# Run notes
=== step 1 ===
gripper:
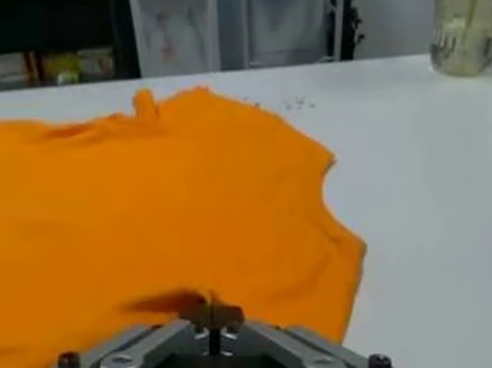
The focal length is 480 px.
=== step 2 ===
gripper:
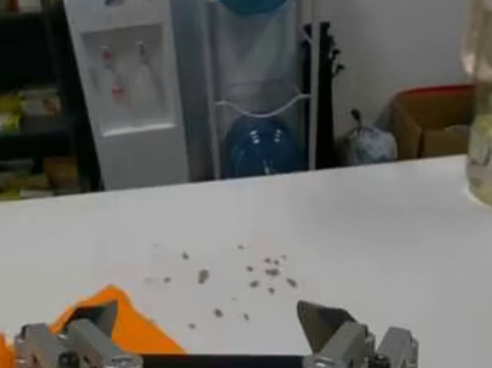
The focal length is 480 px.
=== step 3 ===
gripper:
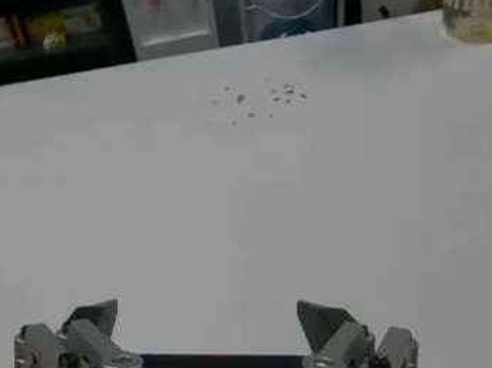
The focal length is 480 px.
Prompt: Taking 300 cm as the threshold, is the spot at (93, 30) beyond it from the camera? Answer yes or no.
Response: no

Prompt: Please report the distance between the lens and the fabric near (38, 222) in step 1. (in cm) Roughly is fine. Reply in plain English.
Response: The camera is 41 cm from the fabric near (38, 222) in step 1.

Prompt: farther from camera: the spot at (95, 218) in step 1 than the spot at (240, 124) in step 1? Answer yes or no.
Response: no

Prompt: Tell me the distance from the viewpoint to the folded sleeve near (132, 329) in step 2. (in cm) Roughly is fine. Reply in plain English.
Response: The folded sleeve near (132, 329) in step 2 sits about 33 cm away.

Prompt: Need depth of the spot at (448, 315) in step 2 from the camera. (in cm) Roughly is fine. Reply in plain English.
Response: It's roughly 34 cm from the lens.

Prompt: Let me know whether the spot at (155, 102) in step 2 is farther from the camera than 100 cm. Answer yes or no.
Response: yes

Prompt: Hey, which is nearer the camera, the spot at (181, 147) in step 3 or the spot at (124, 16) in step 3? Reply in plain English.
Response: The closer one is the spot at (181, 147) in step 3.

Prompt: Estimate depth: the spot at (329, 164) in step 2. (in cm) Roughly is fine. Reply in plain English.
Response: About 188 cm from the camera.

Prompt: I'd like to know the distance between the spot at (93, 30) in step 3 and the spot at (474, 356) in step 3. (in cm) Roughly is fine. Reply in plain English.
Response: 182 cm

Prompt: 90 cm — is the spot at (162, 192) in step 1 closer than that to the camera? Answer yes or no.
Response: yes

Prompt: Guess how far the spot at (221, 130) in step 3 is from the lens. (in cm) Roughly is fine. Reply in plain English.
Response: Approximately 50 cm.

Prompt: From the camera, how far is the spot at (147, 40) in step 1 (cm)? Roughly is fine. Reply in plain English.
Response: About 167 cm from the camera.

